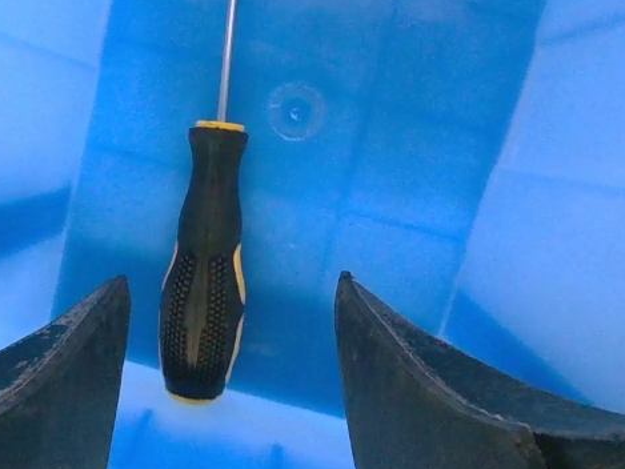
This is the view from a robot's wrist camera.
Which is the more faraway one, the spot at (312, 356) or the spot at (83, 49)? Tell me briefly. the spot at (312, 356)
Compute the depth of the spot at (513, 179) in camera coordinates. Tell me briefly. About 17.2 centimeters from the camera.
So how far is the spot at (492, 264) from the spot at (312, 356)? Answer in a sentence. It comes to 6.4 centimeters.
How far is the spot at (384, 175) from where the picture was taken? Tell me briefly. Close to 18.3 centimeters.
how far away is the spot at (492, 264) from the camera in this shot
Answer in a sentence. Its depth is about 17.1 centimeters.
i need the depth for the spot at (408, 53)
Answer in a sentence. The camera is 17.7 centimeters from the spot at (408, 53).
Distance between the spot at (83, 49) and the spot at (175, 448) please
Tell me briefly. 12.1 centimeters or so.
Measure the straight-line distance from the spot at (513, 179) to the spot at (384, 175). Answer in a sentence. It's about 3.7 centimeters.
